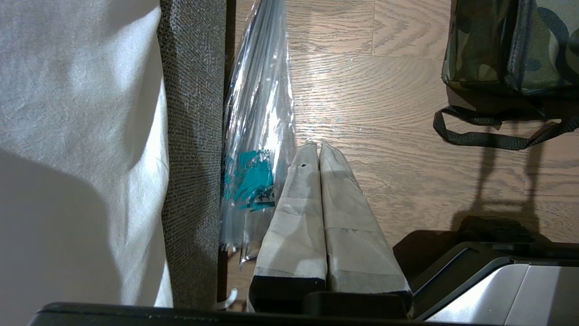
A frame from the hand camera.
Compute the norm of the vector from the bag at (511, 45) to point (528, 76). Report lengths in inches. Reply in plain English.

Roughly 1.8 inches in a straight line.

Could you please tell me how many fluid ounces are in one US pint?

16 US fluid ounces

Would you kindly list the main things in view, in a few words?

Gripper fingers, plastic package, white fabric, wooden floor, strapped fabric item

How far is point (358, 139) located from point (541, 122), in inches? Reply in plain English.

About 13.5 inches, straight-line.

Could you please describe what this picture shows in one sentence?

A gripper with two pale, tape-wrapped fingers points down at a wooden floor, with white fabric on a grey textured surface to the left, a clear plastic package beside it, and a fabric item with a strap at the upper right.

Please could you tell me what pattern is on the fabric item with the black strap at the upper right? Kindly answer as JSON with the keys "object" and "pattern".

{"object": "fabric item with black strap", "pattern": "camouflage"}

